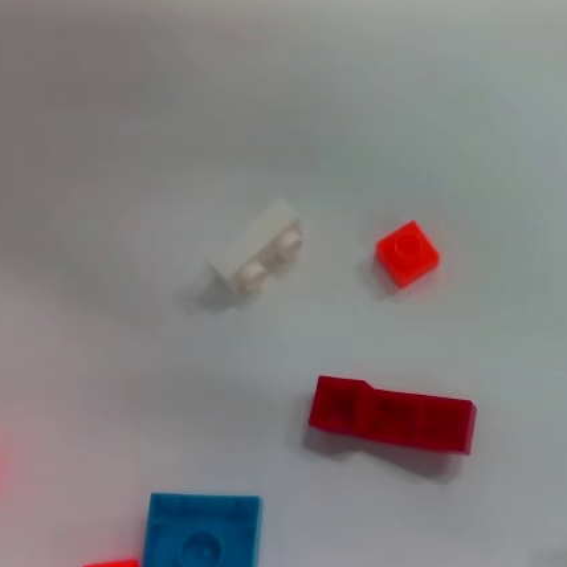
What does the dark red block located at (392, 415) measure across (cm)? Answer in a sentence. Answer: The dark red block located at (392, 415) is approximately 1.6 centimetres in width.
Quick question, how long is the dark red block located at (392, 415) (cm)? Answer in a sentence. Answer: At full length, the dark red block located at (392, 415) measures close to 4.9 centimetres.
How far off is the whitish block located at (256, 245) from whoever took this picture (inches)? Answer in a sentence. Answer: Relative to the camera, the whitish block located at (256, 245) sits at a depth of 10.1 inches.
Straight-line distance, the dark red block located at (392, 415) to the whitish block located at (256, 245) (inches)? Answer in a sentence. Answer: The Euclidean distance from the dark red block located at (392, 415) to the whitish block located at (256, 245) measures 2.7 inches.
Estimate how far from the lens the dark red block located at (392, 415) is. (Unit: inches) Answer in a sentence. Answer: The distance from the camera to the dark red block located at (392, 415) is 9.7 inches.
